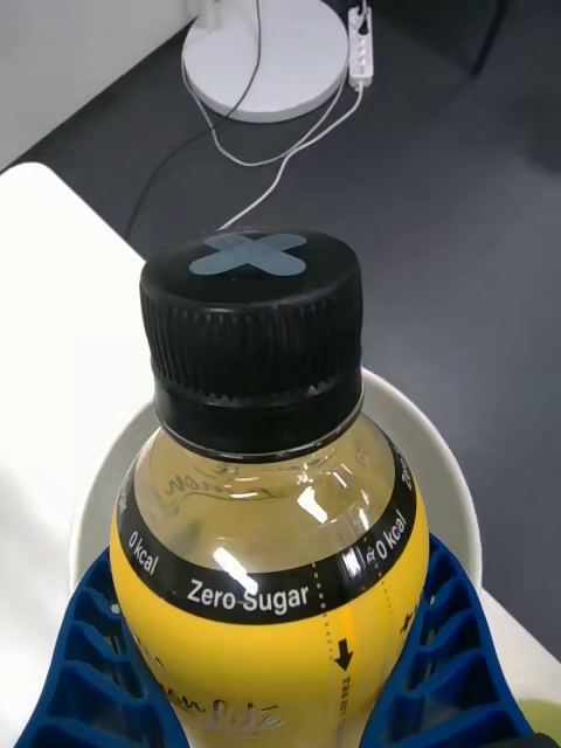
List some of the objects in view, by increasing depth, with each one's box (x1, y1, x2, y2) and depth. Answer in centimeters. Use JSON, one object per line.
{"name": "white bowl", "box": [70, 369, 482, 591], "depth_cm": 24.5}
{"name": "white round base", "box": [182, 0, 348, 123], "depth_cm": 150.9}
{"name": "white power strip", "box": [348, 7, 374, 90], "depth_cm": 154.7}
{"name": "white cable", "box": [356, 0, 368, 28], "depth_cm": 156.0}

